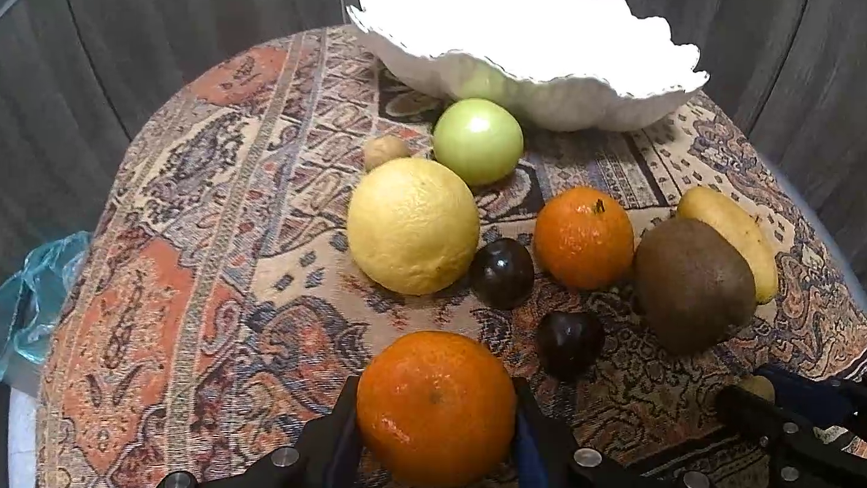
farther item, the green apple at column 475, row 138 vs the white scalloped bowl at column 567, row 60:
The white scalloped bowl.
Euclidean distance the yellow fruit at column 414, row 224 to the green apple at column 475, row 138:
0.075 m.
the yellow fruit at column 414, row 224 - width:
0.051 m.
